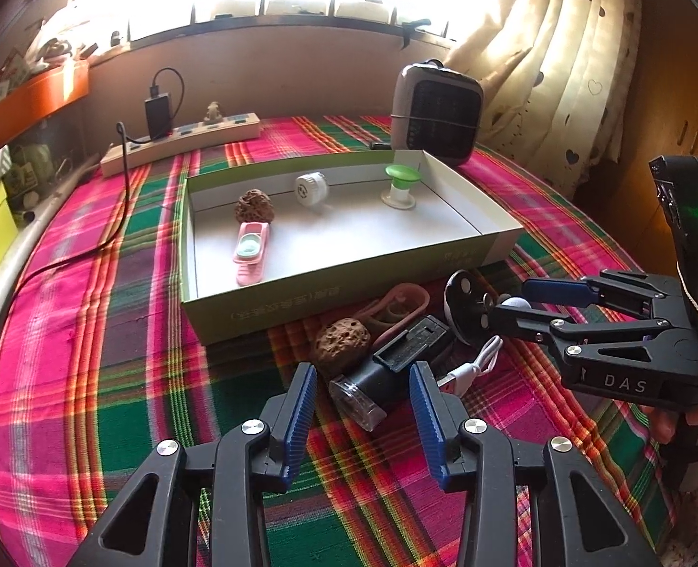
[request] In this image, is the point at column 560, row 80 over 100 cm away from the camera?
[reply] no
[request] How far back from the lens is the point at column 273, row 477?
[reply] 6.1 cm
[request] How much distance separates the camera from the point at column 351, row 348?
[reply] 12.8 cm
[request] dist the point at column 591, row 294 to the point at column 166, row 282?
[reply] 28.5 cm
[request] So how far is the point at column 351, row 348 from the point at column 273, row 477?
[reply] 7.3 cm
